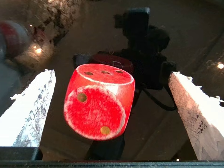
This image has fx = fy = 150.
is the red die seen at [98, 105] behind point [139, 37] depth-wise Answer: No.
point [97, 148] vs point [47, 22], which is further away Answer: Point [97, 148].
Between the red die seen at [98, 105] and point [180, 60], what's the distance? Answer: 9.1 cm.
